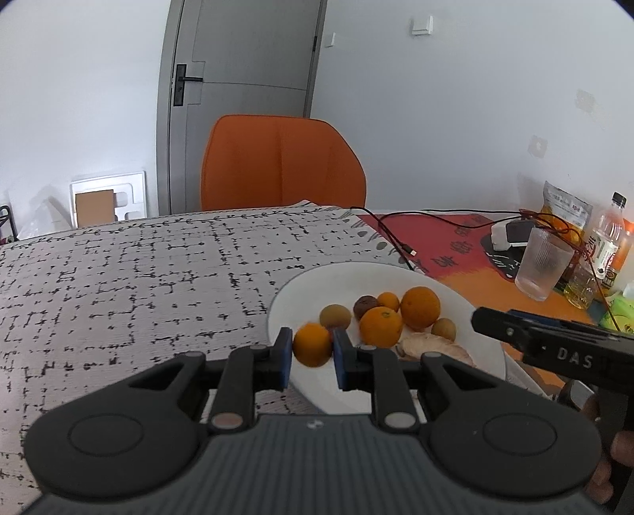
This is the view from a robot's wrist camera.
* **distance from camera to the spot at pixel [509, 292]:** 394 mm.
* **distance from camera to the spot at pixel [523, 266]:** 401 mm.
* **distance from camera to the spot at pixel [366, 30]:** 1046 mm.
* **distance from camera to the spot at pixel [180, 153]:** 1414 mm.
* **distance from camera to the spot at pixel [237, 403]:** 65 mm.
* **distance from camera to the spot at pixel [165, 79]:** 1158 mm.
